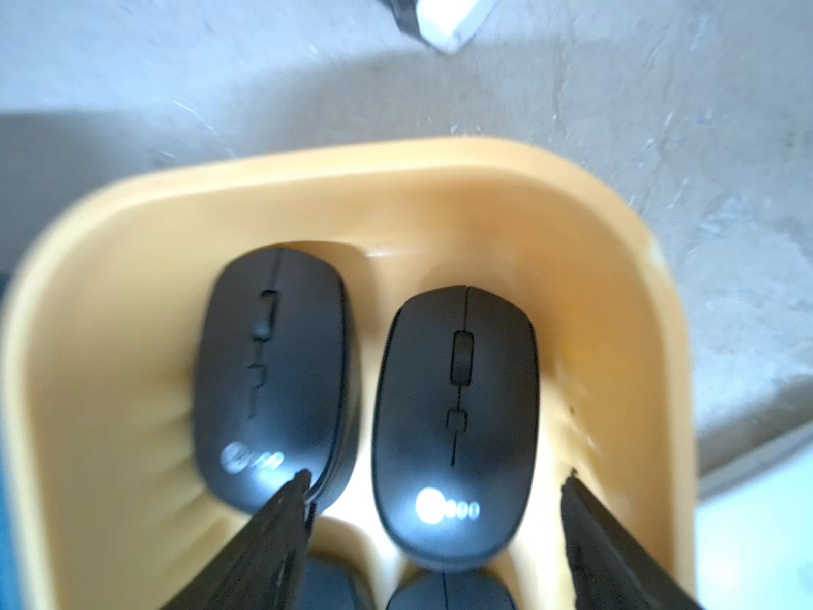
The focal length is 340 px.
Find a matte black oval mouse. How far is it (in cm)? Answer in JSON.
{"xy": [437, 591], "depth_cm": 12.9}
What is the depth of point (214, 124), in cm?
14.3
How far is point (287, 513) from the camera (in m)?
0.084
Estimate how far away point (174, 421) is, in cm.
12.2
